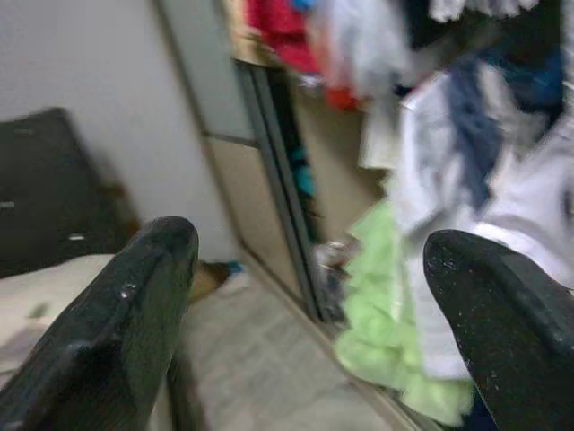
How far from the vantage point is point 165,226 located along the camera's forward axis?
89 millimetres

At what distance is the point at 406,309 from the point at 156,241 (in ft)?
2.171

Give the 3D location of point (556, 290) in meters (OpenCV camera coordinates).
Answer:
(0.047, 0.013, 0.065)

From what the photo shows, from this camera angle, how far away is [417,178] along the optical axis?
1.750 feet

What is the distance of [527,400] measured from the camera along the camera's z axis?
65mm

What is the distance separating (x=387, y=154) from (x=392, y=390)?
538 millimetres

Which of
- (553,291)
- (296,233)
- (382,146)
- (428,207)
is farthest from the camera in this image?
(296,233)

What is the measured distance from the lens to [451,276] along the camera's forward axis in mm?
89

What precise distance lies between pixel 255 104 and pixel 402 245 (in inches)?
21.37

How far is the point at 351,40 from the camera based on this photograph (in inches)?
22.31

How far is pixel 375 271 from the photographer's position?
0.760 m

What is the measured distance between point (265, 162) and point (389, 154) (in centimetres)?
40.4

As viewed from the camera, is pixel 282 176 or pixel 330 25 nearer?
pixel 330 25

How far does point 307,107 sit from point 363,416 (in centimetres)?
79.1

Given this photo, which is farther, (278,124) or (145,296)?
(278,124)

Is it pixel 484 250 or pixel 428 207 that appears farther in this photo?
pixel 428 207

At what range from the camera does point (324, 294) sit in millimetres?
1103

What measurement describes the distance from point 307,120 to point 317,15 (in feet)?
1.237

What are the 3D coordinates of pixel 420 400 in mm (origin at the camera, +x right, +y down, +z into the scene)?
(242, 344, 680)

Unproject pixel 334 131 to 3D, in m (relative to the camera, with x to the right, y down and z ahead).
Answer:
(0.105, -0.202, 0.883)

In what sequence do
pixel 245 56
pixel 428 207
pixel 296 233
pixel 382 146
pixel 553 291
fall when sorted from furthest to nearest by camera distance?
pixel 296 233
pixel 245 56
pixel 382 146
pixel 428 207
pixel 553 291

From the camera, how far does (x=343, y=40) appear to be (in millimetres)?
572

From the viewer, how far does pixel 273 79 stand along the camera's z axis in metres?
0.916
